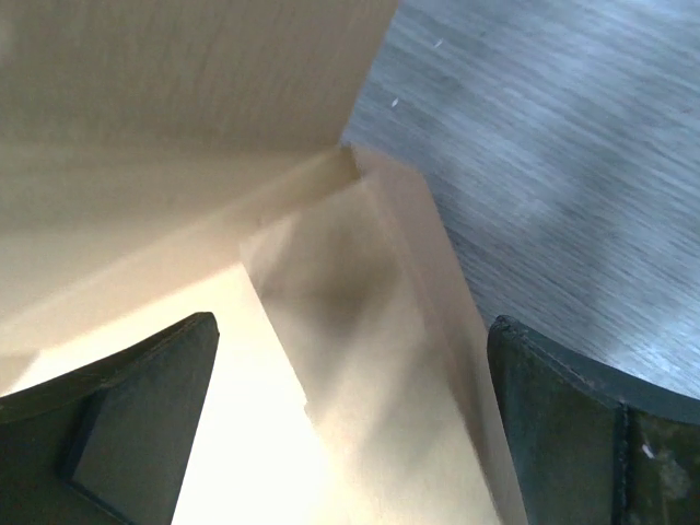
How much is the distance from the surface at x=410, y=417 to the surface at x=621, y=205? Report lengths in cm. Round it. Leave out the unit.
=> 10
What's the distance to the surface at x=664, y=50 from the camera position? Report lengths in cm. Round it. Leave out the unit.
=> 15
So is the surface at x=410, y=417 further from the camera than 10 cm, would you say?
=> yes
